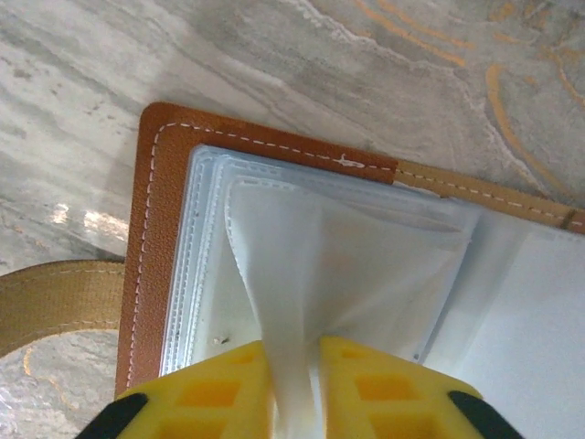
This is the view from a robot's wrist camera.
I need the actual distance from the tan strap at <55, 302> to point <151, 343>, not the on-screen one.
about 0.03 m
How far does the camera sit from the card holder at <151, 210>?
about 0.08 m
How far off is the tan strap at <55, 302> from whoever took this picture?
about 0.09 m
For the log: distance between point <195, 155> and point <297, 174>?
about 0.02 m
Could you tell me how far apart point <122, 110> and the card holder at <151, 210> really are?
about 0.02 m
